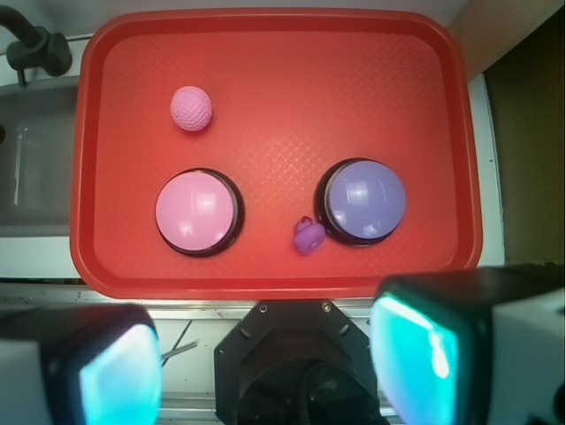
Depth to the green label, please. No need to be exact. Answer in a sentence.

The camera can't see the green label from here.

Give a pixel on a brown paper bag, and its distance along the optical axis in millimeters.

There isn't a brown paper bag in this view.

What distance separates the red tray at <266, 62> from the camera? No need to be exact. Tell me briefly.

Depth: 312 mm.

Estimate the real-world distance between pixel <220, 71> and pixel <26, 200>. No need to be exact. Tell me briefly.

254 mm or so.

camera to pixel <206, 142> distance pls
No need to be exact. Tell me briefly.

Around 302 mm.

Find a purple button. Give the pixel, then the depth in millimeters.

<364, 196>, 263 mm

